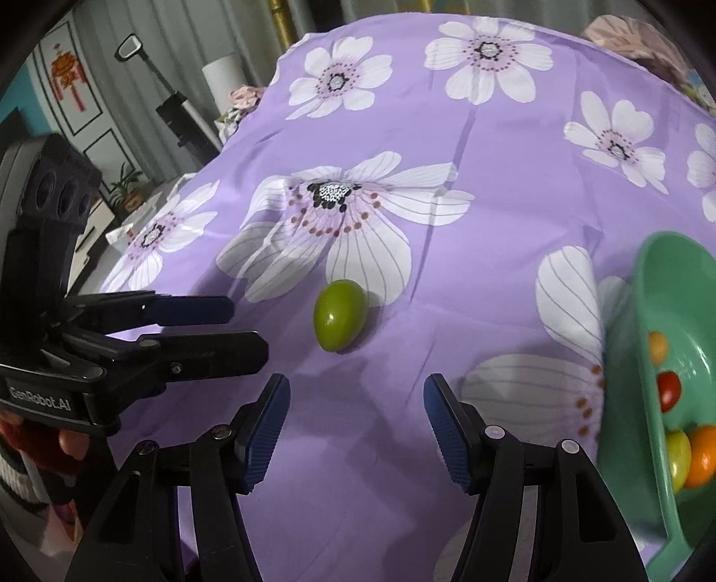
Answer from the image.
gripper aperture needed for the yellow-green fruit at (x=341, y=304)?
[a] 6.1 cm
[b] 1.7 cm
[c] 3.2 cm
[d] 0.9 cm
[c]
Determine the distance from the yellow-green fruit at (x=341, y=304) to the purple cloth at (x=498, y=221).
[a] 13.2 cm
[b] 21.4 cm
[a]
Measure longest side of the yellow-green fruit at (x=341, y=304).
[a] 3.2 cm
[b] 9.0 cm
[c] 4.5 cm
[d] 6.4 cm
[c]
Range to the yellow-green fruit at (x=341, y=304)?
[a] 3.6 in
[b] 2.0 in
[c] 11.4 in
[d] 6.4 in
[d]
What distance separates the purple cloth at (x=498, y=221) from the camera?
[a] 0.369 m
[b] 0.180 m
[b]
